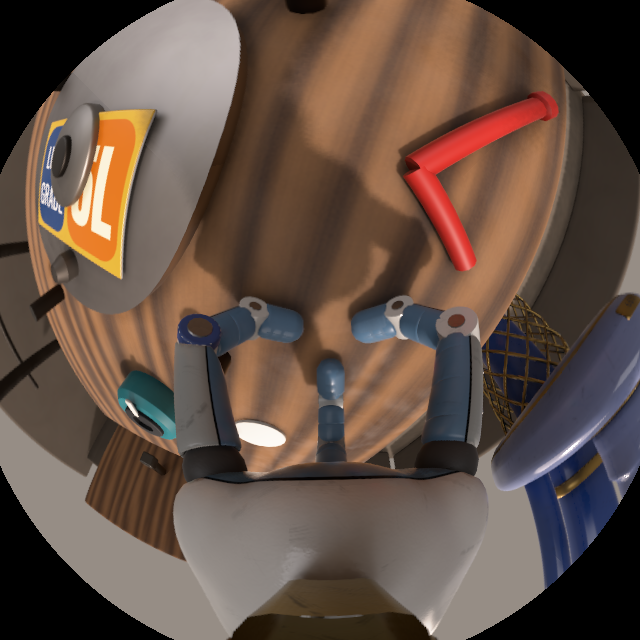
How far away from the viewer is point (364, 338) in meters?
0.109

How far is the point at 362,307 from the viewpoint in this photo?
11.6 centimetres

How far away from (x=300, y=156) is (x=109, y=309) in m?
0.172

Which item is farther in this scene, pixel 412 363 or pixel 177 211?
pixel 412 363

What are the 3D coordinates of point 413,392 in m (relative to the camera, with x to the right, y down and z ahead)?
(0.078, 0.061, 0.158)

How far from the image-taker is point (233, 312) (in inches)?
3.51

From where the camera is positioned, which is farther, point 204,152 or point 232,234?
point 232,234

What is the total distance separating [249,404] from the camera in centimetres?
17.3

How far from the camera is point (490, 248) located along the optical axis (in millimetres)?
91

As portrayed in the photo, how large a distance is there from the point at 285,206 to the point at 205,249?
0.049 metres

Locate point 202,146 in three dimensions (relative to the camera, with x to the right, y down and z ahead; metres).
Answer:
(-0.051, -0.076, 0.060)

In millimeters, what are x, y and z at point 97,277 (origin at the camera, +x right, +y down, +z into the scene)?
(-165, -32, 92)

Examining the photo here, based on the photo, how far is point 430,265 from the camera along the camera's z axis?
10.1 cm

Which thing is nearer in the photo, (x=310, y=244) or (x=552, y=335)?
(x=310, y=244)

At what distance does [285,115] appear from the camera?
63mm

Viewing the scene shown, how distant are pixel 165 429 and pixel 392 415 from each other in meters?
0.231

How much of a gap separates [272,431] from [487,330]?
21.3 centimetres

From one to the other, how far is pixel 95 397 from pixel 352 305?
0.535 m

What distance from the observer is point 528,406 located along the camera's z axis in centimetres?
17.3

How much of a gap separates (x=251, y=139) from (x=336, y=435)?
0.170 m

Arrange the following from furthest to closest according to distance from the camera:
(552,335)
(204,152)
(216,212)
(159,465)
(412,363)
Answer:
(159,465) → (552,335) → (412,363) → (216,212) → (204,152)

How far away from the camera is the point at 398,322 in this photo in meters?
0.096

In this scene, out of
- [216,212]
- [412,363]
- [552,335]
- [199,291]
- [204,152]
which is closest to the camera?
[204,152]
